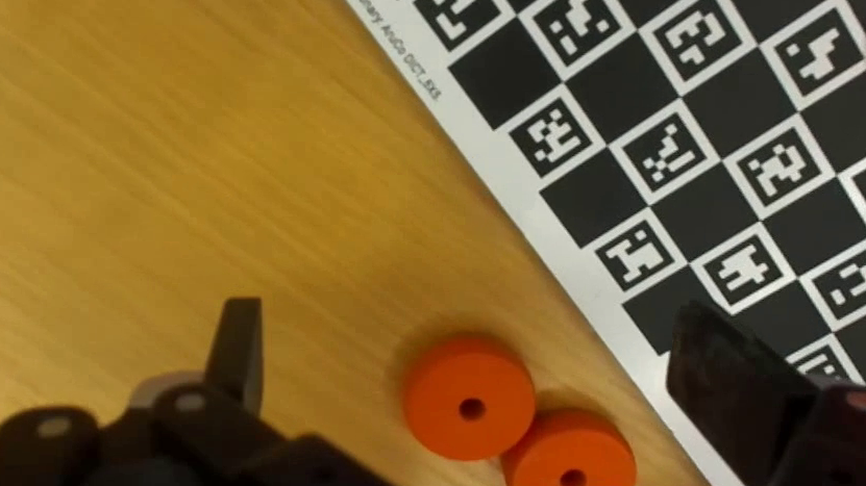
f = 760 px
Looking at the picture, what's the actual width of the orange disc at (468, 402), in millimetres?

~36mm.

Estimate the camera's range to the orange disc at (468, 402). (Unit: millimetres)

~219mm.

